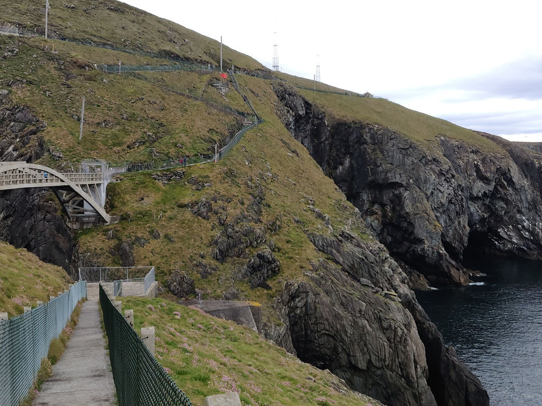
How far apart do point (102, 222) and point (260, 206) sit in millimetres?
22688

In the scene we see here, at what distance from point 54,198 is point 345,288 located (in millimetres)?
42011

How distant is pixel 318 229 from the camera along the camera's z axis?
64538 mm

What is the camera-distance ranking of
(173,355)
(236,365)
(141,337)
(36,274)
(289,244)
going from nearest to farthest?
(141,337) → (173,355) → (236,365) → (36,274) → (289,244)

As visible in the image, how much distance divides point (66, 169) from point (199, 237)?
24573mm

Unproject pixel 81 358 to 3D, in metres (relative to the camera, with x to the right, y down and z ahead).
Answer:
(-8.55, 7.00, 18.52)

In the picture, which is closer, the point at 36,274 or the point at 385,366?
the point at 36,274

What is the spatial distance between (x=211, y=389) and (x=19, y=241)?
50.8 m

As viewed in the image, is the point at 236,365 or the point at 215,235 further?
the point at 215,235

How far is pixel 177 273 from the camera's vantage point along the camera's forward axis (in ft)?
154

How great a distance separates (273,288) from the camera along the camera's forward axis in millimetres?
50045

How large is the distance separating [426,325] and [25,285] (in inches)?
2150

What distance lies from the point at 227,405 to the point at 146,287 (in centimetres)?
3635

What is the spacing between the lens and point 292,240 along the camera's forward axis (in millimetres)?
59163

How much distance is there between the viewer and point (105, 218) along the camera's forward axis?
52.9 m

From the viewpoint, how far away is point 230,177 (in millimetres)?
65522

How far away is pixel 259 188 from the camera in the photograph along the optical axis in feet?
222

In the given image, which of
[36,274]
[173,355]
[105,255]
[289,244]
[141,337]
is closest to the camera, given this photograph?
[141,337]

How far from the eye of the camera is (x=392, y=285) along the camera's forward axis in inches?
2443

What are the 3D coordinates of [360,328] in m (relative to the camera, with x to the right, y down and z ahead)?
(11.13, 15.59, 50.63)

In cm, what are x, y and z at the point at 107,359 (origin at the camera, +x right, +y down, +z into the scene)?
(-739, 704, 1850)

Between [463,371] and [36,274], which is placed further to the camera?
[463,371]

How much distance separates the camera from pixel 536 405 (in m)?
54.3
